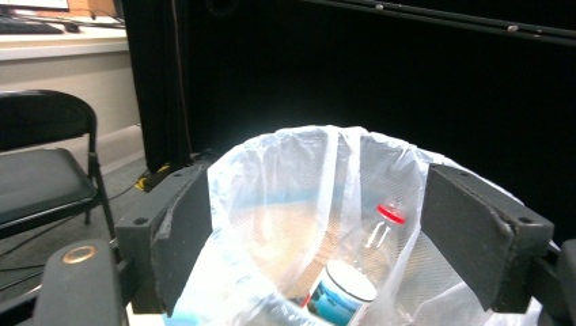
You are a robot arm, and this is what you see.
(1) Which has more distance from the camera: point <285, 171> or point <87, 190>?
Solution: point <87, 190>
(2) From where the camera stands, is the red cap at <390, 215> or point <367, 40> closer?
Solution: red cap at <390, 215>
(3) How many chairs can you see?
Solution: I can see one chair.
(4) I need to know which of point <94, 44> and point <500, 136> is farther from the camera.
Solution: point <94, 44>
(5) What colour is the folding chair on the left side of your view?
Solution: Black.
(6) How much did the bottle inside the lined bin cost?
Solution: Can't tell from the photo.
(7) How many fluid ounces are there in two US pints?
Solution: Two US pints equal 32 US fluid ounces.
